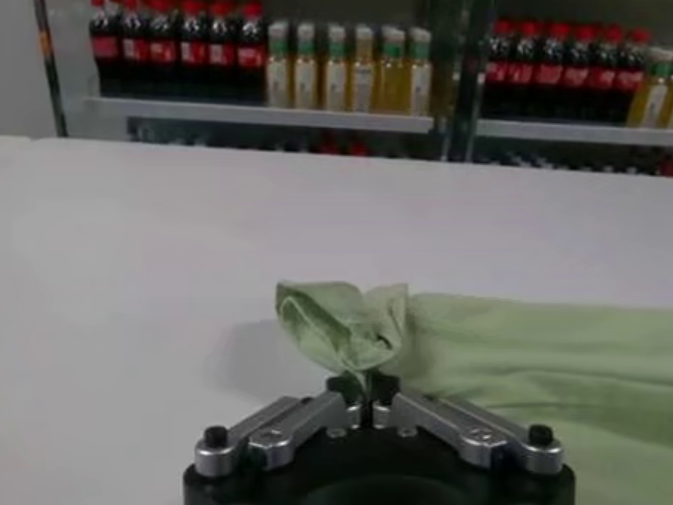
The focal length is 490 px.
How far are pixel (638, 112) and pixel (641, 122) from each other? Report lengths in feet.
0.1 feet

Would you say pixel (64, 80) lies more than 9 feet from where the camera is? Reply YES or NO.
NO

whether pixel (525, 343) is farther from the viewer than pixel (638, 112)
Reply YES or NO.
NO

